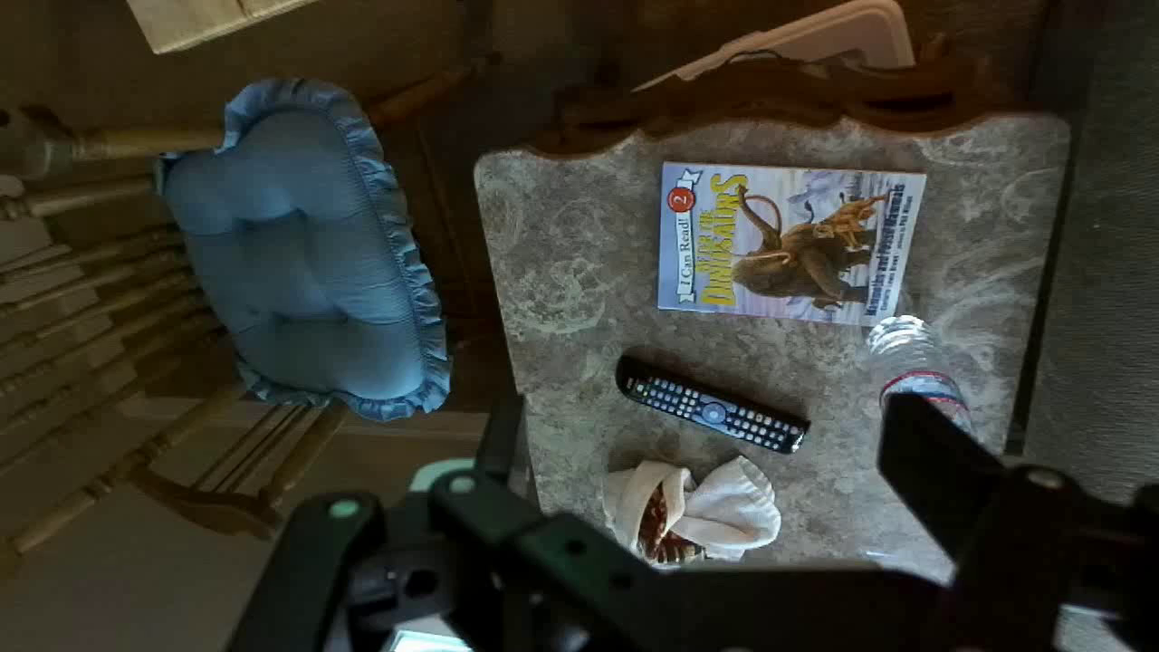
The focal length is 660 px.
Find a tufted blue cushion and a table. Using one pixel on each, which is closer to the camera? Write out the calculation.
Tufted blue cushion: pixel (291, 271), depth ≈ 93.8 cm
Table: pixel (569, 244), depth ≈ 68.0 cm
Depths: 68.0 < 93.8
Closer: table
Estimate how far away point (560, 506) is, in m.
0.896
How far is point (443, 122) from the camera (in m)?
1.182
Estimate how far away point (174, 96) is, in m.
1.331
